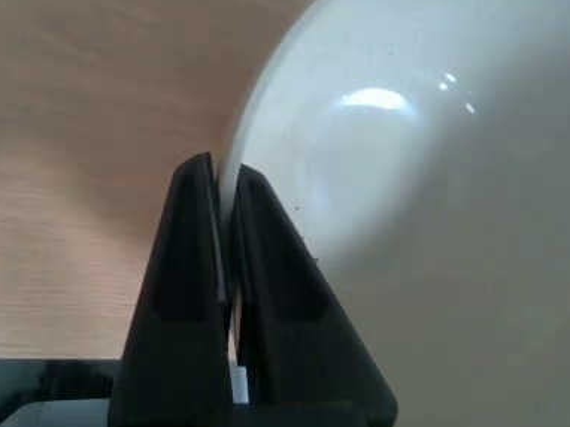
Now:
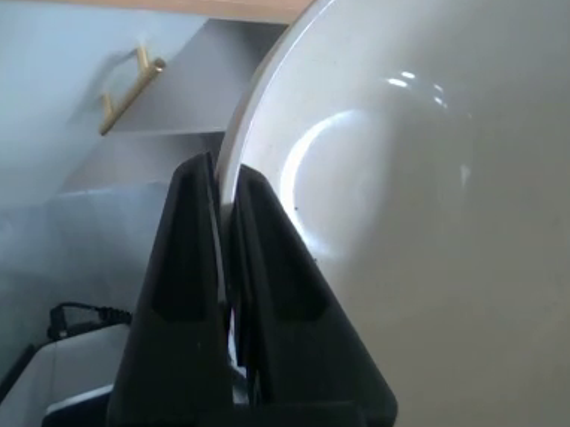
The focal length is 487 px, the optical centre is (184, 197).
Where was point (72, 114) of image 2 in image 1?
hidden
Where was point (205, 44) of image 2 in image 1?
hidden
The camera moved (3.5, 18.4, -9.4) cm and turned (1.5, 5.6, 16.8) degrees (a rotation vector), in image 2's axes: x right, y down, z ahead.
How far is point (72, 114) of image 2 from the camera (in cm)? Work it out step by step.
Match in image 1: hidden, so can't triangulate
Depth by eye ≈ 46.1 cm
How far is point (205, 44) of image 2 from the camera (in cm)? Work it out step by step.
Match in image 1: hidden, so can't triangulate
Depth by eye ≈ 76.4 cm
